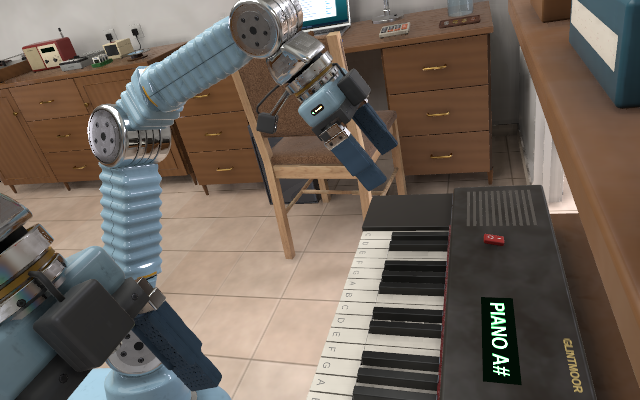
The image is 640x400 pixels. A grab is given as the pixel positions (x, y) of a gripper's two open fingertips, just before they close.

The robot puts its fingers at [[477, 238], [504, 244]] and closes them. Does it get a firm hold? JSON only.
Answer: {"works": false, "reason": "slips"}

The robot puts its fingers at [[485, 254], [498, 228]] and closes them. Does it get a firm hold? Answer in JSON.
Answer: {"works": true}

